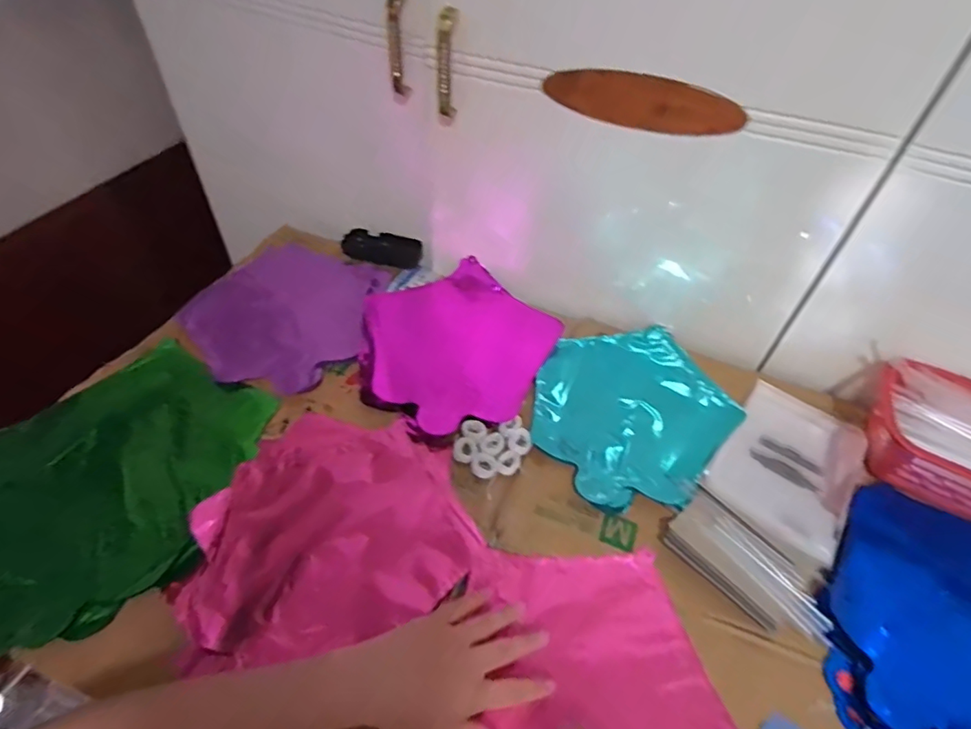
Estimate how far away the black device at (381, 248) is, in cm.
78.4
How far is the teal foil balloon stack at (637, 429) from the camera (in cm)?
61.4
